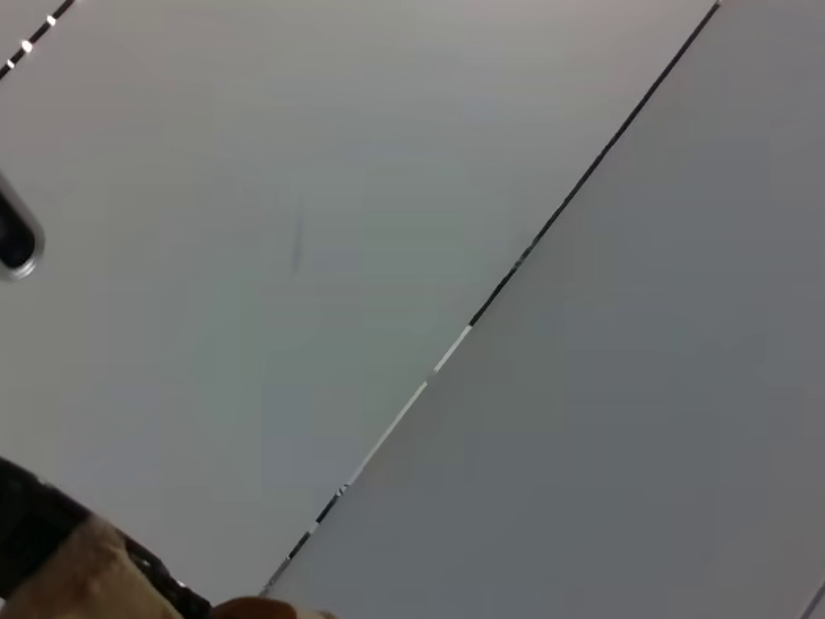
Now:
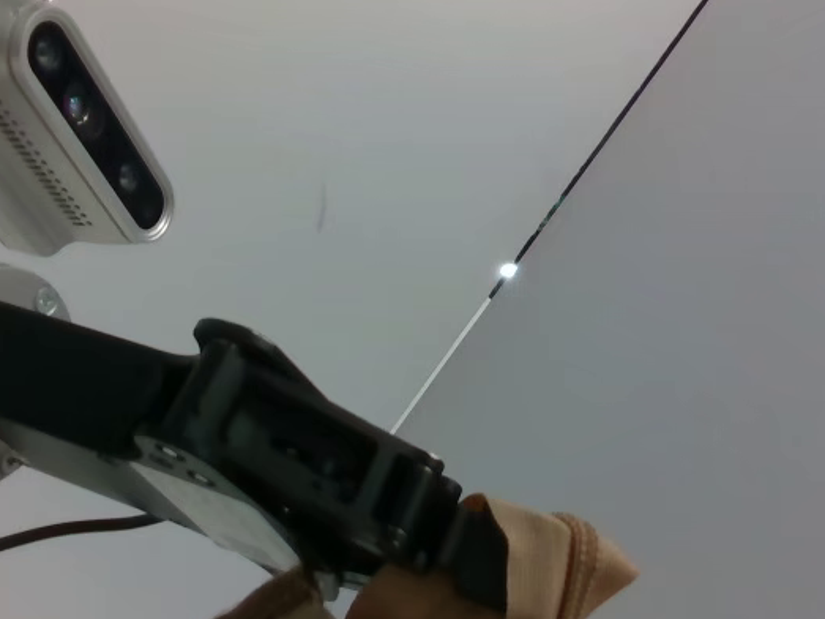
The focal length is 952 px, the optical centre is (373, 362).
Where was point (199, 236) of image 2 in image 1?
[177, 268]
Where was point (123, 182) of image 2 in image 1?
moved
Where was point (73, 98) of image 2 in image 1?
moved
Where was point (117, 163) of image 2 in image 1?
moved
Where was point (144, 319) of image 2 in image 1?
[120, 347]
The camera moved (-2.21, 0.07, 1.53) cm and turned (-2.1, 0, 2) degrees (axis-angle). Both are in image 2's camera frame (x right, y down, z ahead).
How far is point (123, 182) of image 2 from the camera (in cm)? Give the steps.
In image 1: it moved, so can't triangulate
Depth ≈ 30.2 cm
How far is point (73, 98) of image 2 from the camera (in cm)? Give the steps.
In image 1: it moved, so can't triangulate
Depth ≈ 27.7 cm
